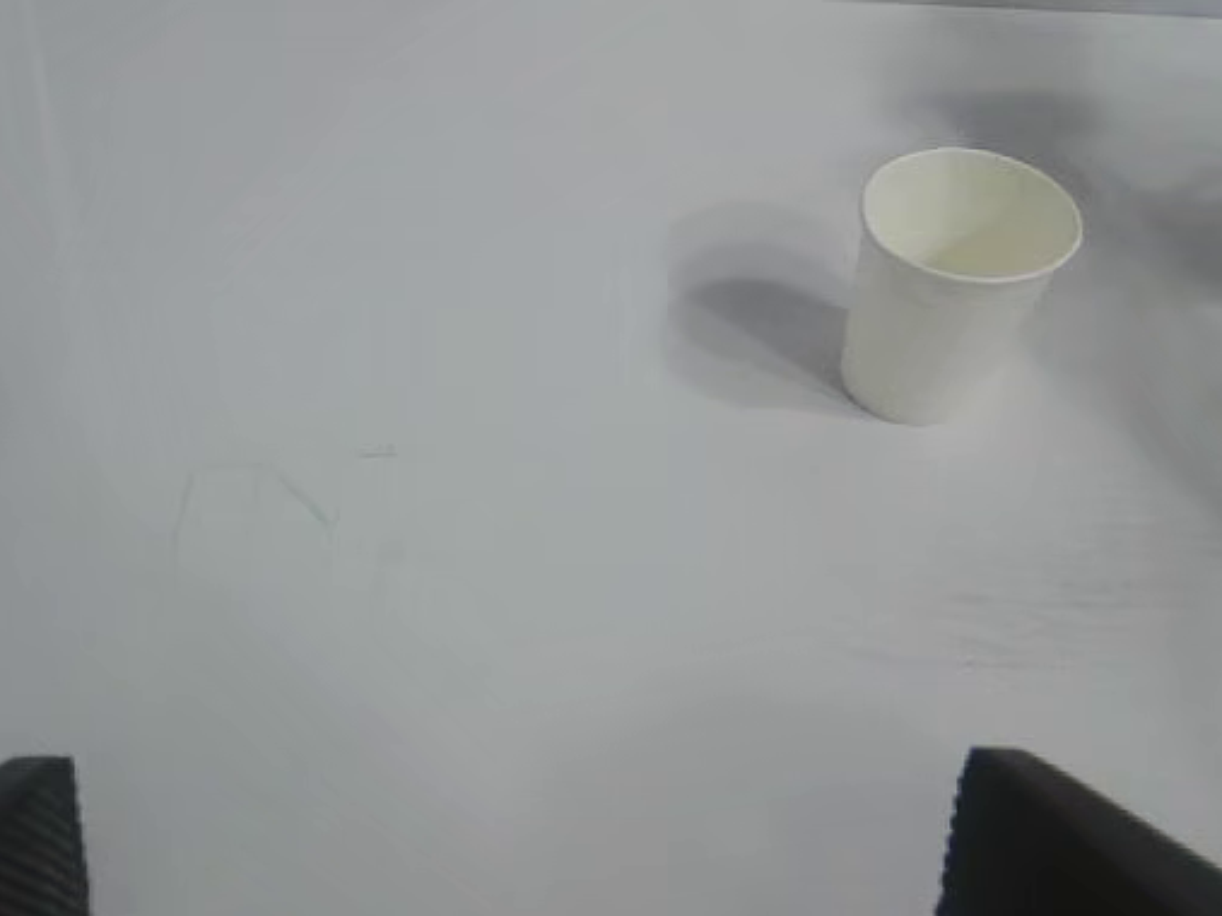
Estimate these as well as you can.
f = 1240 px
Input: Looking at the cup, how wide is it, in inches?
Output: approx. 2.7 inches
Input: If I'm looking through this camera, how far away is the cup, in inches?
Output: approx. 16.5 inches
